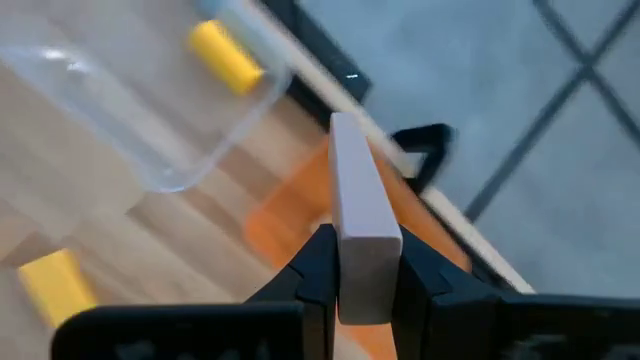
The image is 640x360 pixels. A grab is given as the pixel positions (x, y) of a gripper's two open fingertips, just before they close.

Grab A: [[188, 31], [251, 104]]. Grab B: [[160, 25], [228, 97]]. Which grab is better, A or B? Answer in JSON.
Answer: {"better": "A", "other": "slips"}

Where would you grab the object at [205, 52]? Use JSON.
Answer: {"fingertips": [[206, 81], [248, 46]]}

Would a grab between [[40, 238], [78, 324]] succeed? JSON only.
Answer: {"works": true}

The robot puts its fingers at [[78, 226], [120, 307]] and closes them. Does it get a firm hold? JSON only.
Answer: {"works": false, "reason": "misses"}

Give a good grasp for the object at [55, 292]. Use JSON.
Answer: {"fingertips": [[24, 297], [96, 267]]}

